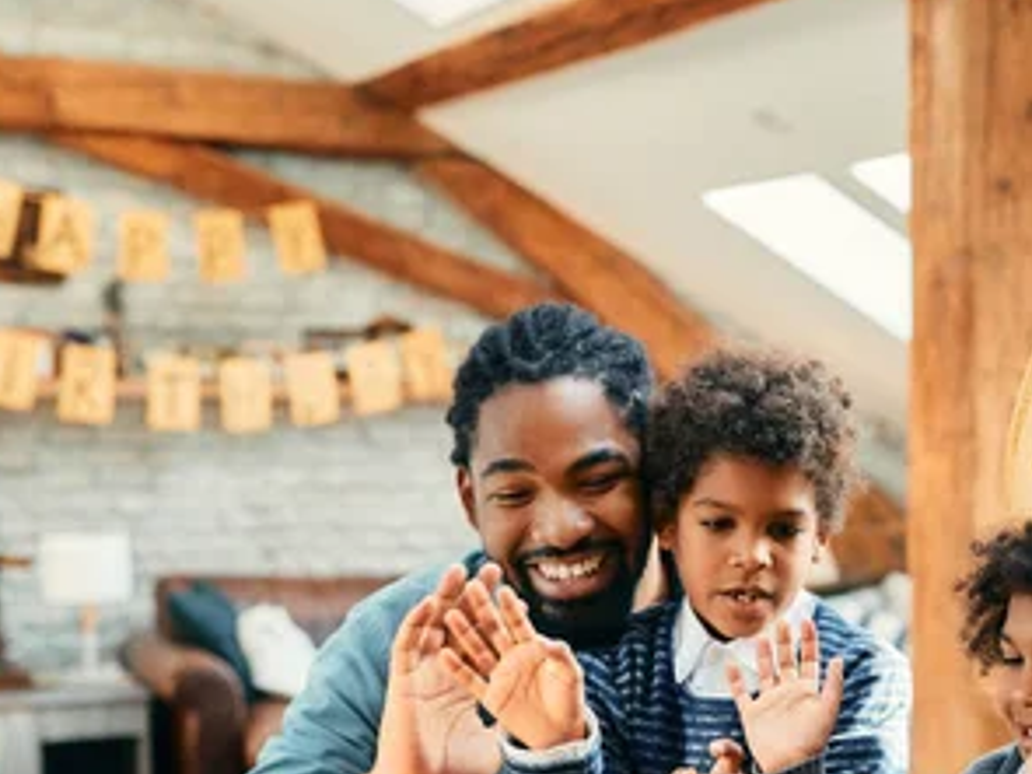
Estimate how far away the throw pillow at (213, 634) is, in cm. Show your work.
Opposite edges: (164, 608), (257, 689)
Physical size ≈ 38.0 cm
Size in pixels = √((257 − 164)² + (689 − 608)²) = 123 px
Focal length ≈ 1920 px
Depth = focal length × physical size ÷ size in pixels = 1920 × 38.0 ÷ 123 = 593.2 cm
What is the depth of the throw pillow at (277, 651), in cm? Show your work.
Opposite edges: (276, 604), (276, 696)
Physical size ≈ 28.1 cm
Size in pixels = 696 − 604 = 92 px
Depth = focal length × physical size ÷ size in pixels = 1920 × 28.1 ÷ 92 = 586.4 cm
